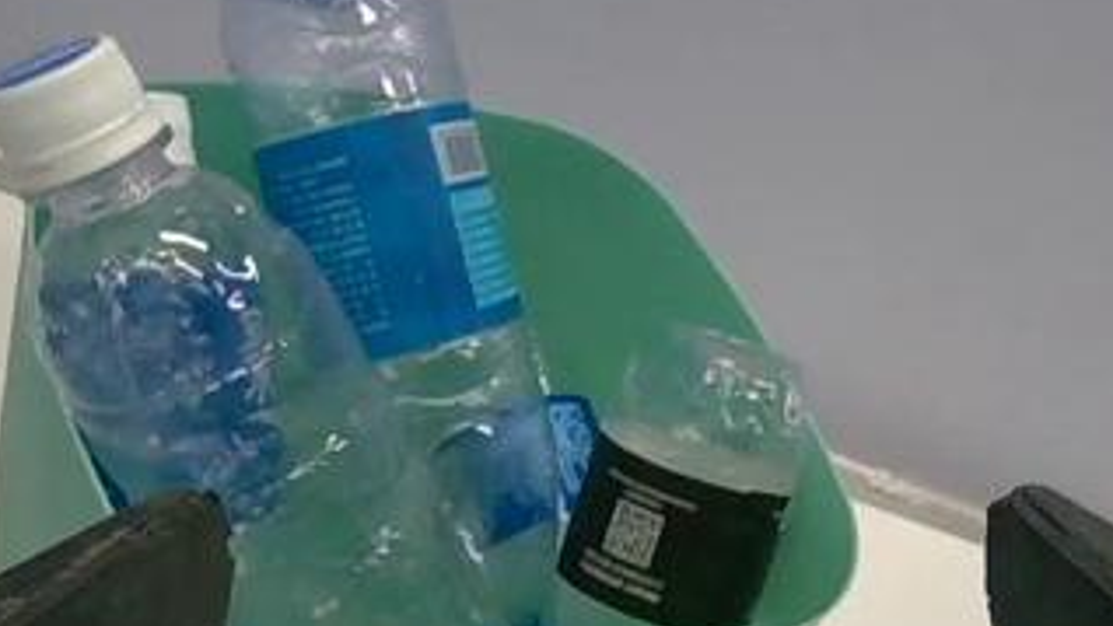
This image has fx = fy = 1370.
If only the right half of the picture were kept, would the white cap near (71, 113) be cropped out?

Yes

If the photo is revealed on screen with an upward wipe, which of the white cap near (71, 113) or the blue-labelled bottle near (197, 340) shows up first?

The blue-labelled bottle

